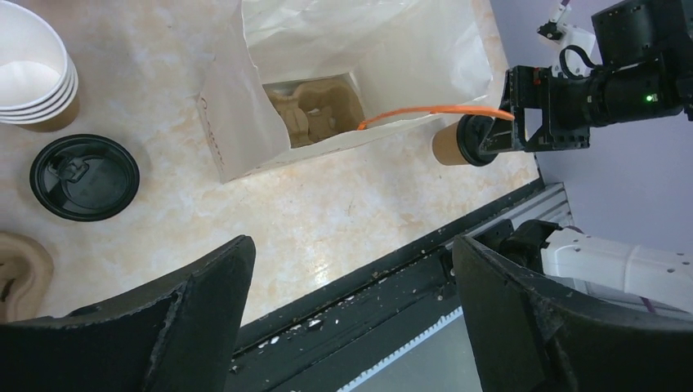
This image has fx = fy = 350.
Q: How far must the end effector move forward until its tips are level with the black lid at (85, 173)?
A: 37.3cm
B: 17.9cm
A: B
Q: Compared with the jaws, is the black lid at (85, 173) on the left or the right?
A: left
B: right
A: A
